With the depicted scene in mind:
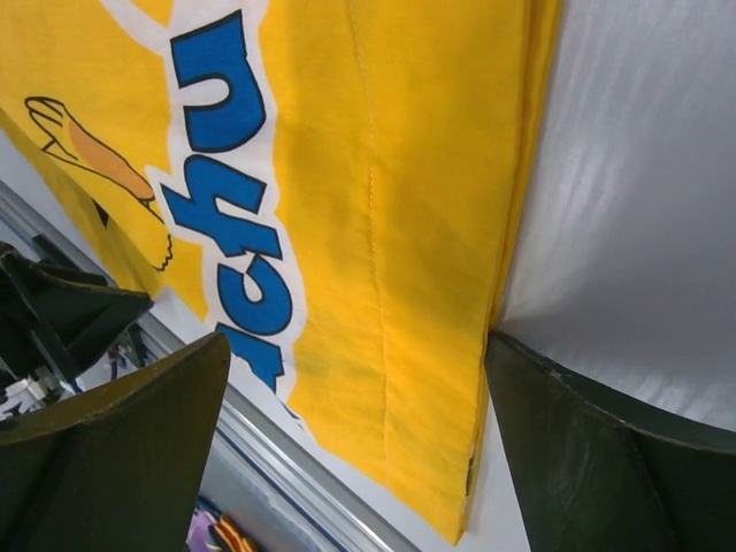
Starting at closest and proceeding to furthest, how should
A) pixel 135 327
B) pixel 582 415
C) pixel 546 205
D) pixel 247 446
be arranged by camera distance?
pixel 582 415 → pixel 546 205 → pixel 247 446 → pixel 135 327

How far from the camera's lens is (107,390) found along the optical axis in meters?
0.09

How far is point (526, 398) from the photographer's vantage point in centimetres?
11.4

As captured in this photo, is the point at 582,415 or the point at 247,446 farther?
the point at 247,446

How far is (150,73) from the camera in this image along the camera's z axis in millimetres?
176

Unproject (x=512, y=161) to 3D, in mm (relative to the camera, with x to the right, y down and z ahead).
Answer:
(35, -29, 109)

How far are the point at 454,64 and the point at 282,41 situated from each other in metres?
0.06

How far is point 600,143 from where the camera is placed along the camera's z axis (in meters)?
0.10

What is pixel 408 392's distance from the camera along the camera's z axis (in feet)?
0.61

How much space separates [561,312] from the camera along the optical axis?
122 millimetres

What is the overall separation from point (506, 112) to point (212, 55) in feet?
0.35

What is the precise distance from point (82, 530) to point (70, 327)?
27.2 cm

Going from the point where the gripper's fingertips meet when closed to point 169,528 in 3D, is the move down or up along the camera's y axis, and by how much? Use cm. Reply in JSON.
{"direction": "down", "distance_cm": 3.7}

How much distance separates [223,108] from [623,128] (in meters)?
0.13

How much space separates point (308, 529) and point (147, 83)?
1.135ft

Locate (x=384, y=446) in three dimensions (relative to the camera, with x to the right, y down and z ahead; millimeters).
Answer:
(8, 82, 220)

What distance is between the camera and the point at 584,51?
0.09 metres

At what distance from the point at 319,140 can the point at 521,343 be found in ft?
0.29

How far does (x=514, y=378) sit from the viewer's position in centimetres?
12.3

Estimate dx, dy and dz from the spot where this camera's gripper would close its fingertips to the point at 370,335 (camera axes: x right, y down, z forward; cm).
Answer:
(0.5, 0.2, 3.3)

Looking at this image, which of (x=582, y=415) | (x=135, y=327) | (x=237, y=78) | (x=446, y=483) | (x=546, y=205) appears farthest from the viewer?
(x=135, y=327)

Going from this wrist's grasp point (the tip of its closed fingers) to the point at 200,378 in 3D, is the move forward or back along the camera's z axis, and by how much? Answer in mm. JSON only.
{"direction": "back", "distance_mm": 28}

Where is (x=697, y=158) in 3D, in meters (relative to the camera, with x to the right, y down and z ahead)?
(0.064, -0.024, 0.086)

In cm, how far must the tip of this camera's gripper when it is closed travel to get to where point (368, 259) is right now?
3.0

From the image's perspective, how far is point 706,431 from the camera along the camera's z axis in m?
0.07

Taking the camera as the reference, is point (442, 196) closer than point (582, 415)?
No

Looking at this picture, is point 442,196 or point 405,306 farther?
point 405,306
